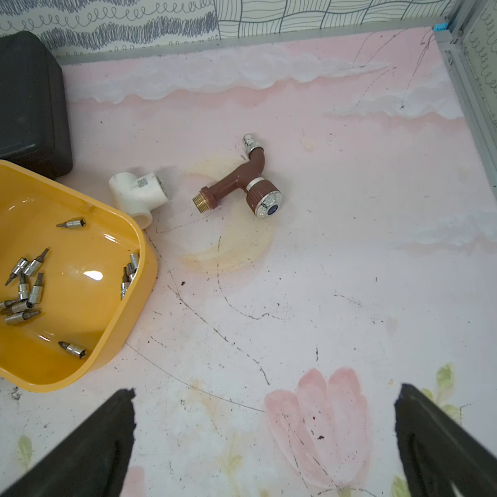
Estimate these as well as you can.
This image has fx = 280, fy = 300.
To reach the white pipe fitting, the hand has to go left.
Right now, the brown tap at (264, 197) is 23.8 centimetres from the gripper tips.
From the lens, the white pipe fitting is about 32.2 centimetres away.
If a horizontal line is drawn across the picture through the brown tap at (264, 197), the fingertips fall below it.
